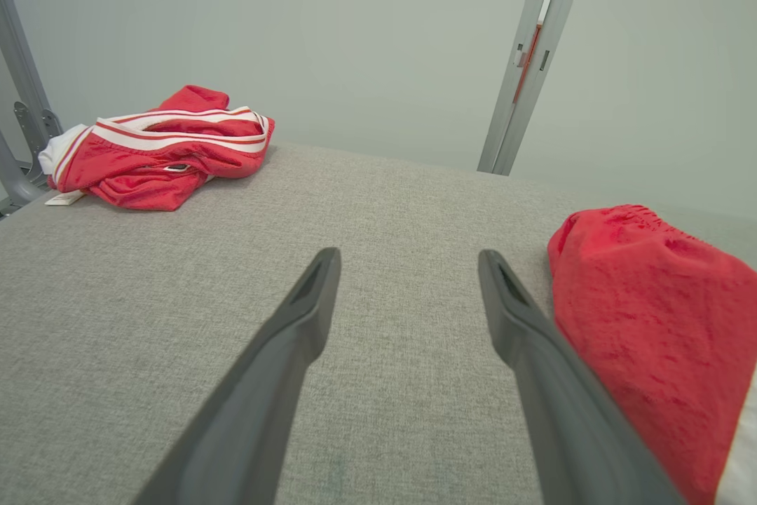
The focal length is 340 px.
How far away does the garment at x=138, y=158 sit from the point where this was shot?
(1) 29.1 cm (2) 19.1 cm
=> (1) 29.1 cm
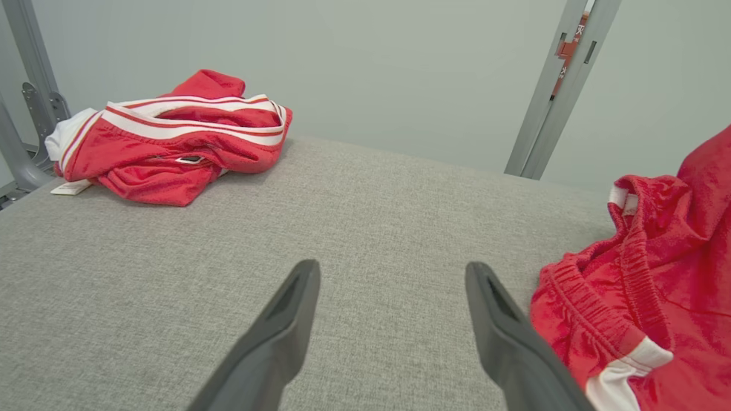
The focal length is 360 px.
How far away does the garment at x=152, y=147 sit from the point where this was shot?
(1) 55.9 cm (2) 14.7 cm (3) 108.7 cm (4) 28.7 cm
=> (4) 28.7 cm
